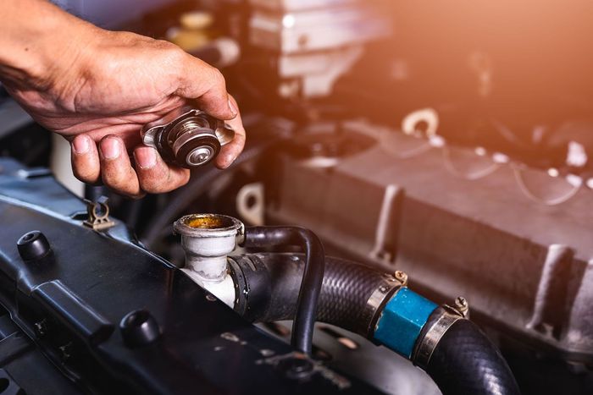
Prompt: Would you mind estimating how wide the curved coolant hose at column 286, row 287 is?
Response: 0.044m

